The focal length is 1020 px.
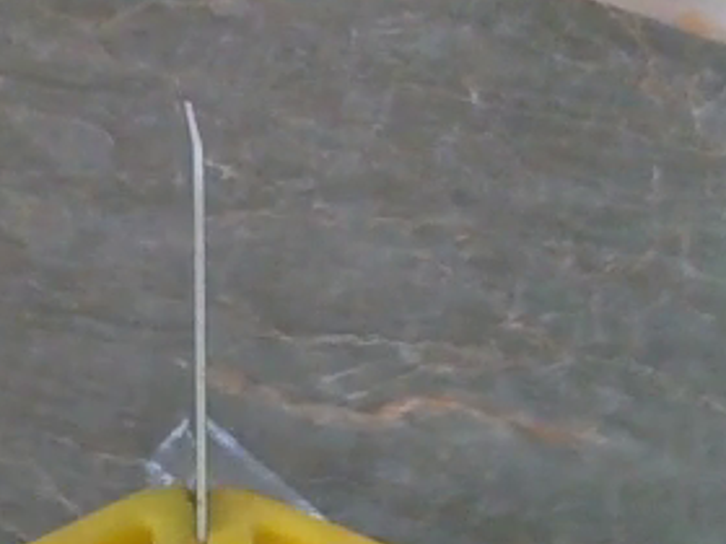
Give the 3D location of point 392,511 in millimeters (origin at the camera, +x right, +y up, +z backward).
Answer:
(10, -92, -411)

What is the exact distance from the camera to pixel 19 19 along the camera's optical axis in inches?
24.66

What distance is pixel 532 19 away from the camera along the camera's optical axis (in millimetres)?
581

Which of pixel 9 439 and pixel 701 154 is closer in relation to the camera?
pixel 9 439

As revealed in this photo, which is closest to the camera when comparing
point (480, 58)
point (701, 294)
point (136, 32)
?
point (701, 294)

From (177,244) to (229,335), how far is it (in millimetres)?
63

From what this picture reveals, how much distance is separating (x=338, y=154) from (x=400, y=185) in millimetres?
39

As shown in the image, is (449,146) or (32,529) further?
(449,146)

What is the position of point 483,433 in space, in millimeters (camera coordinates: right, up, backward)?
(47, -64, -429)

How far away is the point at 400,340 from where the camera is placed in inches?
18.04

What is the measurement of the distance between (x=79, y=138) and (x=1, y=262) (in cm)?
9.2

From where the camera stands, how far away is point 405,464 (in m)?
0.42

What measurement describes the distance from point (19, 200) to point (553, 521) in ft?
1.02

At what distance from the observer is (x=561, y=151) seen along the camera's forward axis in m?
0.52

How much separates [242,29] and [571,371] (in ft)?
0.95

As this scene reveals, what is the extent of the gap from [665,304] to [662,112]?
0.12 meters

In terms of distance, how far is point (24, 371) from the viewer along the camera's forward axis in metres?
0.46

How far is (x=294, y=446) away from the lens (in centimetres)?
43.1

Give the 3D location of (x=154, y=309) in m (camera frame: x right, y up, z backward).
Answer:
(-0.099, -0.018, -0.477)

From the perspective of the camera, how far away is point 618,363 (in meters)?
0.44

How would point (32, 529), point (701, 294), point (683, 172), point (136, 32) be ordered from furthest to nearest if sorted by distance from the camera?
point (136, 32)
point (683, 172)
point (701, 294)
point (32, 529)

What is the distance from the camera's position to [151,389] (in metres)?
0.45
